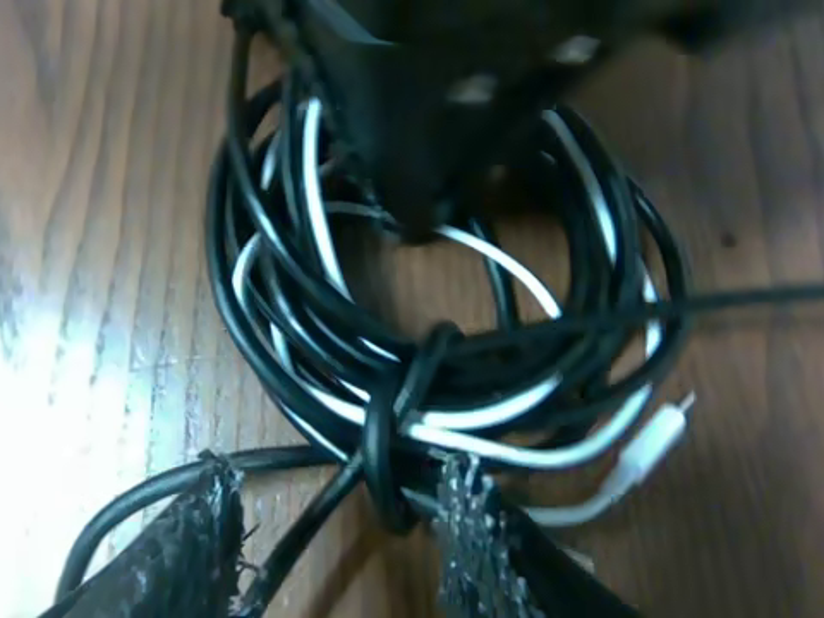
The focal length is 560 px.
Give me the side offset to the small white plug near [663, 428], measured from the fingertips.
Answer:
right 8.2 centimetres
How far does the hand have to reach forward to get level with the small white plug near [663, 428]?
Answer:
4.1 centimetres
